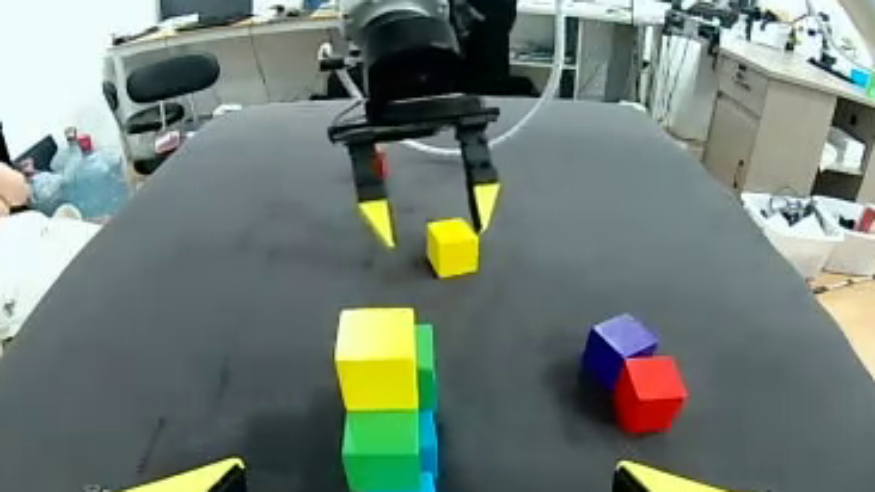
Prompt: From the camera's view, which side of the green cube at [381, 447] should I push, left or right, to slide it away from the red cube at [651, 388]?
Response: right

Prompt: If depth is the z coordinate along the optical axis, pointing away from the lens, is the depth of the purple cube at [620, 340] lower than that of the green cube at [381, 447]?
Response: no

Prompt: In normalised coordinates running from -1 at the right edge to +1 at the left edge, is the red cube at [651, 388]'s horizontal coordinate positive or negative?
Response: negative

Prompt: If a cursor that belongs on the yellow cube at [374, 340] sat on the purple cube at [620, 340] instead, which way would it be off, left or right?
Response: right

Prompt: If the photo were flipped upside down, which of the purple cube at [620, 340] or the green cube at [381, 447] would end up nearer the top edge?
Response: the green cube

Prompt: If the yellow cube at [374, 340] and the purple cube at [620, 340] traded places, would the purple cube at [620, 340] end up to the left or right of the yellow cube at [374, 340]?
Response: left

